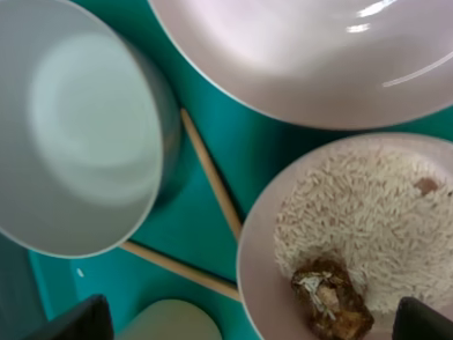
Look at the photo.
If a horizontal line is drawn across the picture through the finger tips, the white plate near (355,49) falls above it.
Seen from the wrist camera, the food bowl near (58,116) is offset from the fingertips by 0.112 meters to the left.
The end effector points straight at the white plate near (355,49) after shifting 0.046 meters to the right and 0.054 meters up.
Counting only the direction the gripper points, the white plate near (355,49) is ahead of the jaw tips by 0.106 meters.
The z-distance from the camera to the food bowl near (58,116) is 0.215 meters.
